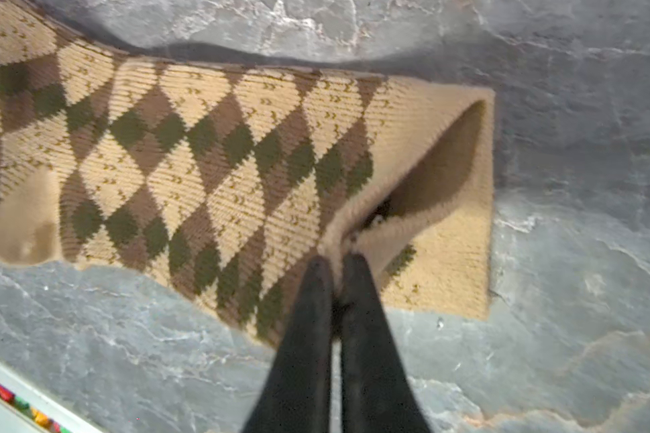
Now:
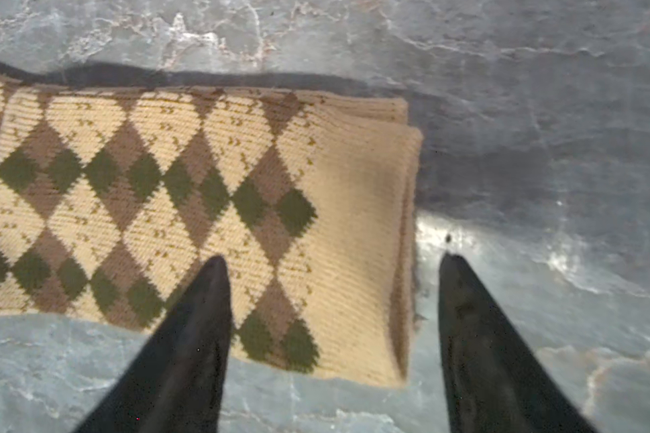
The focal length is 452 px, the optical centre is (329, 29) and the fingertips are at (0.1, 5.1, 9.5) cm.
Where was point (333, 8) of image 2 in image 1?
[427, 2]
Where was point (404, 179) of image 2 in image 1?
[482, 161]
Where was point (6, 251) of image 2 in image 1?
[102, 204]
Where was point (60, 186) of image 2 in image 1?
[165, 146]
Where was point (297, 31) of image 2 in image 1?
[392, 22]
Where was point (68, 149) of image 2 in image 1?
[176, 113]
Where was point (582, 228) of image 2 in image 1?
out of view
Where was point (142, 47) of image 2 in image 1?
[243, 28]
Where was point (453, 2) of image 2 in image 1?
[544, 2]
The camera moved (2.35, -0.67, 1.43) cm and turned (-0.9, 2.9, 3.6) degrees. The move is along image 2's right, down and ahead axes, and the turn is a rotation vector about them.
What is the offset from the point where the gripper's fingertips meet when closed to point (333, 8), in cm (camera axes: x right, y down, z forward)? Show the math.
Match in image 1: (427, 2)
Lens distortion: small
With the camera's turn undone = (427, 2) rotated by (0.9, -2.9, -3.6) degrees = (401, -10)
Parallax in x = 401 - 333 = 68 px
Pixels from centre = 401 - 329 = 72 px
Depth = (focal length * move right - pixels from centre * move ahead) / parallax = (452 * 2.35 - 72 * 1.43) / 68 = (1062.2 - 102.96) / 68 = 959.24 / 68 = 14.1 cm
Right of the camera = (x - centre x) * depth / focal length = (333 - 329) * 14.1 / 452 = 0.1 cm
Down from the camera = (y - centre y) * depth / focal length = (8 - 29) * 14.1 / 452 = -0.7 cm
Offset = (right, down, depth) - fingertips = (0.1, -0.7, 14.1) - (0.1, 5.1, 9.5) = (0.0, -5.8, 4.6) cm
Between the fingers? no
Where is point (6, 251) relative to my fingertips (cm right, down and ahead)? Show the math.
Match in image 1: (102, 204)
Lens distortion: small
With the camera's turn undone = (102, 204) rotated by (0.9, -2.9, -3.6) degrees = (86, 215)
Parallax in x = 86 - 6 = 80 px
Pixels from centre = 86 - 329 = -243 px
Depth = (focal length * move right - pixels from centre * move ahead) / parallax = (452 * 2.35 - (-243) * 1.43) / 80 = (1062.2 - (-347.49)) / 80 = 1409.69 / 80 = 17.6 cm
Right of the camera: about -12.6 cm
Down from the camera: about 8.1 cm
Offset = (right, down, depth) - fingertips = (-12.6, 8.1, 17.6) - (0.1, 5.1, 9.5) = (-12.7, 3.0, 8.1) cm
Between the fingers? no
